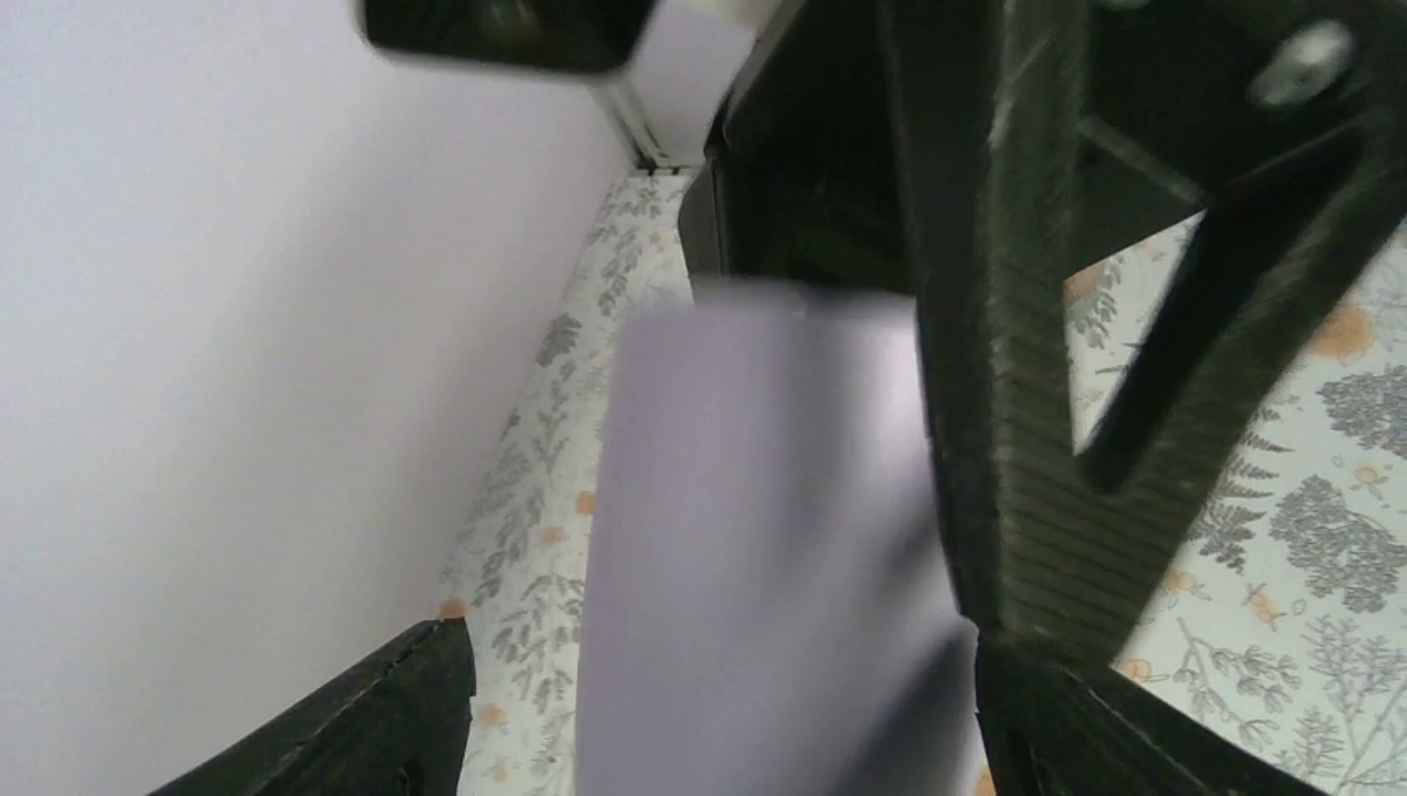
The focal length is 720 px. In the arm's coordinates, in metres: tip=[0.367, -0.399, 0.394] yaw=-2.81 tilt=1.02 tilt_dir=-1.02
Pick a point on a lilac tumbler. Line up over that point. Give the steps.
Lilac tumbler: at (764, 548)
Going straight down, the gripper lands at: (720, 655)
Offset right in the picture ≈ 0.009 m
Offset up in the picture ≈ 0.011 m
Picture right, in the arm's axes = (cos(yaw), sin(yaw)) = (cos(-2.81), sin(-2.81)) = (-0.946, -0.326)
Picture up, in the arm's axes = (-sin(yaw), cos(yaw)) = (0.326, -0.946)
Move = offset right × picture right + offset up × picture up = 0.009 × (-0.946, -0.326) + 0.011 × (0.326, -0.946) = (-0.005, -0.013) m
Target = tip + move = (0.367, -0.399) + (-0.005, -0.013) = (0.362, -0.412) m
Length of the move = √((-0.005)² + (-0.013)²) = 0.014 m
Lined up before the move (within 0.02 m)? 0.014 < 0.02, so yes
